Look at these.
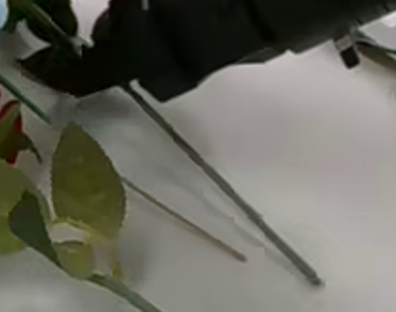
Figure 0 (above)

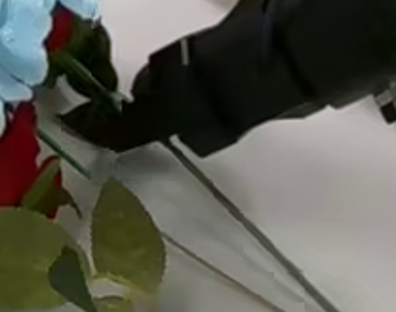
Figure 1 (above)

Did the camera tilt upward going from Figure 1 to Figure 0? No.
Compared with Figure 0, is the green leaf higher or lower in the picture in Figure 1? Lower.
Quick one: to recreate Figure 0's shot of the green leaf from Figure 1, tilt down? Yes.
